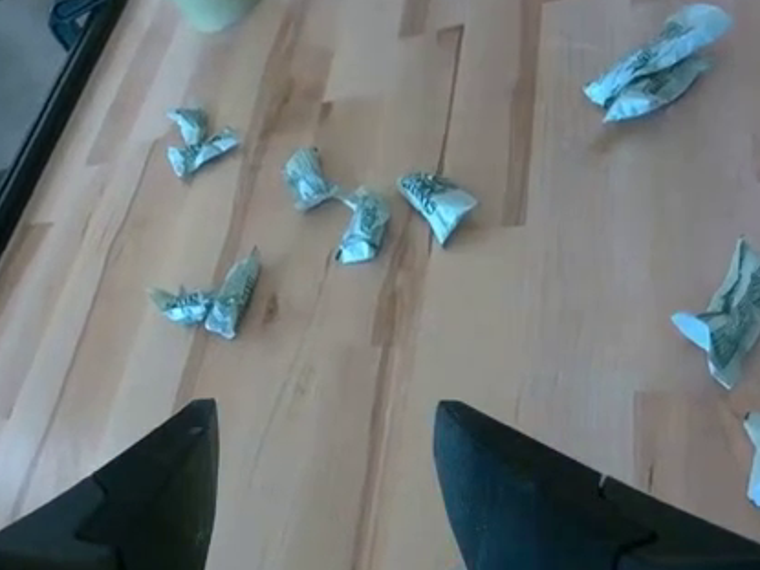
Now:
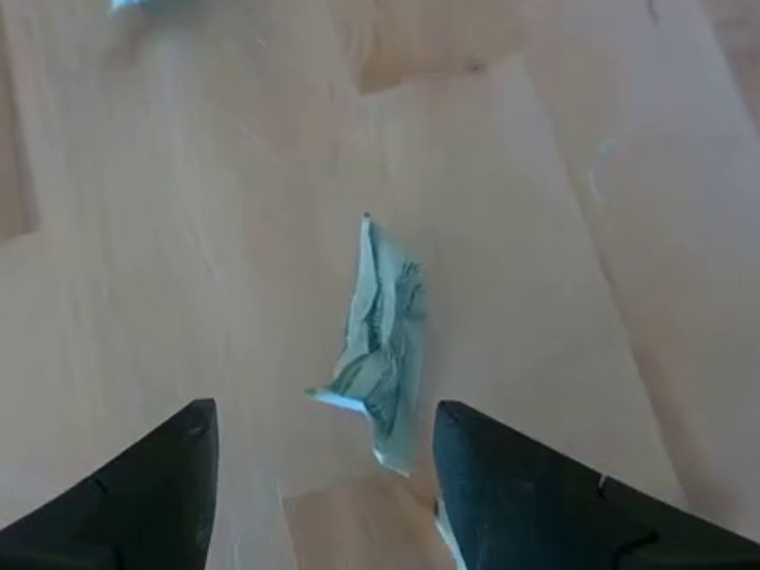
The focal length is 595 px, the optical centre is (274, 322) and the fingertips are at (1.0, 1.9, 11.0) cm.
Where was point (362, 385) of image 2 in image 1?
[712, 324]
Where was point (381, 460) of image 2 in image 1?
[713, 373]
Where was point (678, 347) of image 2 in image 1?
out of view
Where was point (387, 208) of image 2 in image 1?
out of view
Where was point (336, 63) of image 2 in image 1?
[745, 163]
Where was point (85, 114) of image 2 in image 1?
[567, 173]
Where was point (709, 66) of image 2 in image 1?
out of view
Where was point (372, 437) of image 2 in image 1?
[709, 358]
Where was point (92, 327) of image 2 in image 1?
[540, 276]
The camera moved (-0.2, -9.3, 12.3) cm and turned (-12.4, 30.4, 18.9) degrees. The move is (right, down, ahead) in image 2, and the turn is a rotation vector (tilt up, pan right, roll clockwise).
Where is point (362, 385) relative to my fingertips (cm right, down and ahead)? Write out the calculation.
In image 1: (712, 324)
Lens distortion: small
Corrected for the turn = (712, 324) rotated by (12.4, -30.4, -18.9) degrees = (310, 131)
Shift in y = 131 - 385 = -254 px
Pixels from centre = 131 - 322 = -191 px
Depth = (focal length * move down - pixels from centre * move ahead) / shift = (595 * (-9.3) - (-191) * 12.3) / (-254) = (-5533.5 - (-2349.3)) / (-254) = -3184.2 / (-254) = 12.5 cm
Right of the camera = (x - centre x) * depth / focal length = (362 - 274) * 12.5 / 595 = 1.8 cm
Down from the camera = (y - centre y) * depth / focal length = (385 - 322) * 12.5 / 595 = 1.3 cm
From the fingertips = (right, down, depth) - fingertips = (1.8, 1.3, 12.5) - (1.0, 1.9, 11.0) = (0.8, -0.6, 1.5) cm
Between the fingers? no
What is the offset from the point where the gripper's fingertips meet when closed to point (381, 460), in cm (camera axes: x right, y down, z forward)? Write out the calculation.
In image 1: (713, 373)
Lens distortion: small
Corrected for the turn = (713, 373) rotated by (12.4, -30.4, -18.9) degrees = (320, 172)
Shift in y = 172 - 460 = -288 px
Pixels from centre = 172 - 322 = -150 px
Depth = (focal length * move down - pixels from centre * move ahead) / shift = (595 * (-9.3) - (-150) * 12.3) / (-288) = (-5533.5 - (-1845)) / (-288) = -3688.5 / (-288) = 12.8 cm
Right of the camera = (x - centre x) * depth / focal length = (381 - 274) * 12.8 / 595 = 2.3 cm
Down from the camera = (y - centre y) * depth / focal length = (460 - 322) * 12.8 / 595 = 3.0 cm
From the fingertips = (right, down, depth) - fingertips = (2.3, 3.0, 12.8) - (1.0, 1.9, 11.0) = (1.3, 1.1, 1.8) cm
Between the fingers? maybe
